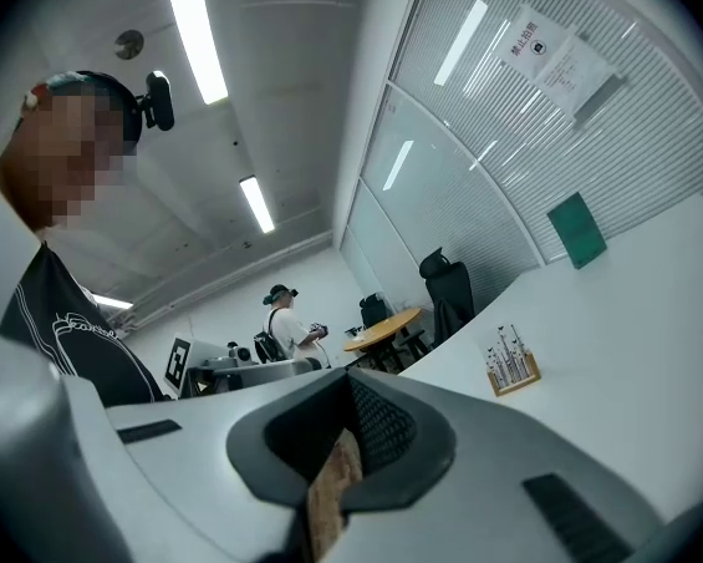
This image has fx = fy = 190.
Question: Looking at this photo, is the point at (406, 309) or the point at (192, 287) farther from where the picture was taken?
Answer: the point at (192, 287)

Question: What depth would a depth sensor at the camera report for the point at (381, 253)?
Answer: 2.57 meters

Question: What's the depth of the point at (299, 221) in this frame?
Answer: 3.77 meters

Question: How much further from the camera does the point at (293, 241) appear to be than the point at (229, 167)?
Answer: 1.79 meters

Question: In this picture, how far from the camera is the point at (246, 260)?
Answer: 3.87 meters

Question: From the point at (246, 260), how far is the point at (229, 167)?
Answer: 2.05 meters

